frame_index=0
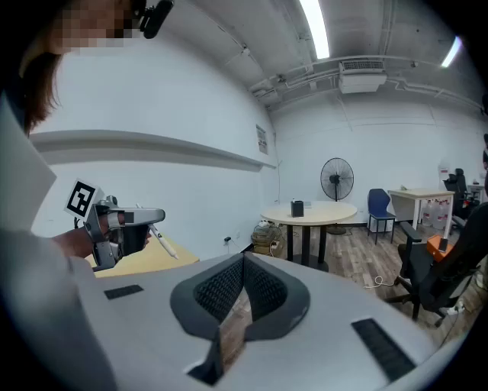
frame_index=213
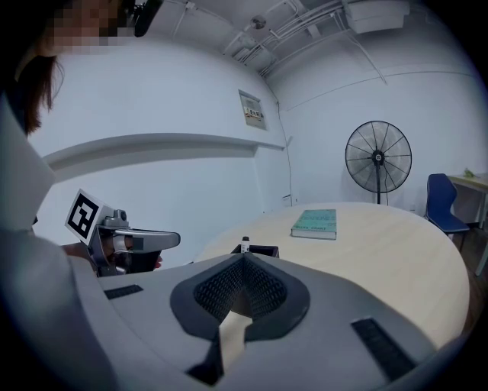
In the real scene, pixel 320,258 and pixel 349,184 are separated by 1.58 metres, point to point.
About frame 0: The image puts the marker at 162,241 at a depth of 0.19 metres.
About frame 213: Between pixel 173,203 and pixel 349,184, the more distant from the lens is pixel 349,184.
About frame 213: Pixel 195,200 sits 0.95 metres from the camera.
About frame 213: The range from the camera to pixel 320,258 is 0.27 metres.
